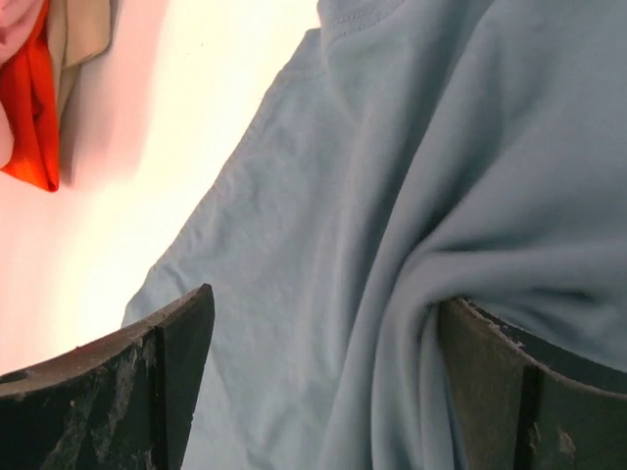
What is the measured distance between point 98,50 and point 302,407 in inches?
12.29

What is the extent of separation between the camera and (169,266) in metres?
0.310

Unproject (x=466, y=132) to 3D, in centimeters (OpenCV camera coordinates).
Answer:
(6.6, -4.4, 17.8)

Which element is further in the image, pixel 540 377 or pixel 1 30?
pixel 1 30

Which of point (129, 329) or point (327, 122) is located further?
point (327, 122)

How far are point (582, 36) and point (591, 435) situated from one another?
16.2 cm

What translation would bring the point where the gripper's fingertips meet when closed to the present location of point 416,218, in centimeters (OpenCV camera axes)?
(4.2, -2.9, 3.8)

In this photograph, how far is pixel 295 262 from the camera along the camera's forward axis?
9.97 inches

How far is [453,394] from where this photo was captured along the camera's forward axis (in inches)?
4.97

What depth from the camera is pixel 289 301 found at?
0.255 meters

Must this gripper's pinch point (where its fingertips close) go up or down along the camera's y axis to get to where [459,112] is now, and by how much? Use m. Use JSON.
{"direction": "up", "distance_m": 0.074}

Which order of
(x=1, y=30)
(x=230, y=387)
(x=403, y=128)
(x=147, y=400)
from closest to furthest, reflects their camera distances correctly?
(x=147, y=400)
(x=403, y=128)
(x=230, y=387)
(x=1, y=30)

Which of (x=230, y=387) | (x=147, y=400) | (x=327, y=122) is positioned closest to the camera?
(x=147, y=400)

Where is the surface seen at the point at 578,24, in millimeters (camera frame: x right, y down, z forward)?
(105, -83, 161)

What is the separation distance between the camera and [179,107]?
0.307 metres

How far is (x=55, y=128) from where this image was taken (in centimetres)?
35.5

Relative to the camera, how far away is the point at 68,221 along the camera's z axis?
0.380 metres

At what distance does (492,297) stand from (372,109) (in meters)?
0.108

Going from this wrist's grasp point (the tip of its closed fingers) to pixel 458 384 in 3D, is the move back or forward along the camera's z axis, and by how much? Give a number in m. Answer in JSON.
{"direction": "back", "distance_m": 0.027}

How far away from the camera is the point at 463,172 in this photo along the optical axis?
0.594ft

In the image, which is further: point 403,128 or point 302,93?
point 302,93

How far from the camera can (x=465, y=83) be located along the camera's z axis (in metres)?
0.178

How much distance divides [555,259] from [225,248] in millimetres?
197

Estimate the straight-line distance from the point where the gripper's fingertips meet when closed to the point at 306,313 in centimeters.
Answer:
10.2

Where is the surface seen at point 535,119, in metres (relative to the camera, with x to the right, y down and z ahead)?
(0.091, -0.047, 0.168)

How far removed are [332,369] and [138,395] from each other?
0.153 meters

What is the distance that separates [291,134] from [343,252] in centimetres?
8.4
